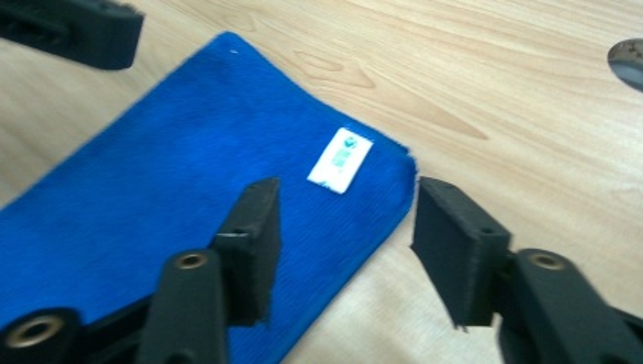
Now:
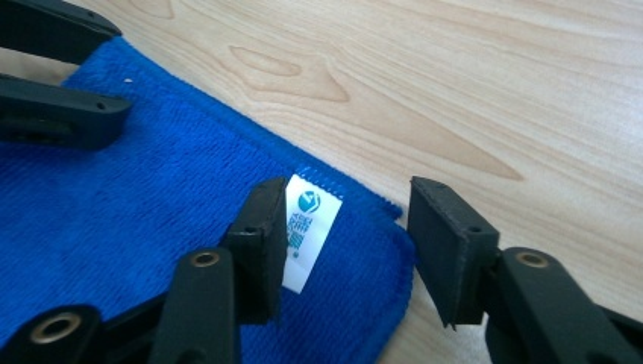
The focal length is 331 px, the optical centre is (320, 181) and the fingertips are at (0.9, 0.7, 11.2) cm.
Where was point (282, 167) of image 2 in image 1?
[334, 123]
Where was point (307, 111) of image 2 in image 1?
[346, 92]
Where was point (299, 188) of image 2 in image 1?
[344, 135]
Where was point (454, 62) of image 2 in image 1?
[446, 68]
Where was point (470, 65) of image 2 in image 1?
[457, 70]
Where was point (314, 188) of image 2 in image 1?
[354, 136]
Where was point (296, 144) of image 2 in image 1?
[340, 111]
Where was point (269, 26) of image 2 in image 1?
[321, 39]
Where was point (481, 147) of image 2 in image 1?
[461, 119]
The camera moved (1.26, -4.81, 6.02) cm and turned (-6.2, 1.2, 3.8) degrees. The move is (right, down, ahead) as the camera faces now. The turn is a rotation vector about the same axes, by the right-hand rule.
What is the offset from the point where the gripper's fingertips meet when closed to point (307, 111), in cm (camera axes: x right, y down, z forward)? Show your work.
Match in image 1: (346, 92)
Lens distortion: small
Without the rotation = (346, 92) rotated by (6.2, -1.2, -3.8) degrees = (332, 51)
Shift in y = 51 - 111 = -60 px
Pixels from centre = 51 - 181 = -130 px
Depth = (focal length * move down - pixels from centre * move ahead) / shift = (331 * (-4.81) - (-130) * 6.02) / (-60) = (-1592.11 - (-782.6)) / (-60) = -809.51 / (-60) = 13.5 cm
Right of the camera = (x - centre x) * depth / focal length = (307 - 320) * 13.5 / 331 = -0.5 cm
Down from the camera = (y - centre y) * depth / focal length = (111 - 181) * 13.5 / 331 = -2.9 cm
Offset = (right, down, depth) - fingertips = (-0.5, -2.9, 13.5) - (0.9, 0.7, 11.2) = (-1.4, -3.6, 2.3) cm
Between the fingers? no
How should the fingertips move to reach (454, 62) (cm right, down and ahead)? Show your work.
Match in image 1: (446, 68)
Lens distortion: small
Without the rotation = (446, 68) rotated by (6.2, -1.2, -3.8) degrees = (434, 19)
Shift in y = 19 - 62 = -43 px
Pixels from centre = 19 - 181 = -162 px
Depth = (focal length * move down - pixels from centre * move ahead) / shift = (331 * (-4.81) - (-162) * 6.02) / (-43) = (-1592.11 - (-975.24)) / (-43) = -616.87 / (-43) = 14.3 cm
Right of the camera = (x - centre x) * depth / focal length = (454 - 320) * 14.3 / 331 = 5.8 cm
Down from the camera = (y - centre y) * depth / focal length = (62 - 181) * 14.3 / 331 = -5.1 cm
Offset = (right, down, depth) - fingertips = (5.8, -5.1, 14.3) - (0.9, 0.7, 11.2) = (4.9, -5.8, 3.1) cm
Between the fingers? no
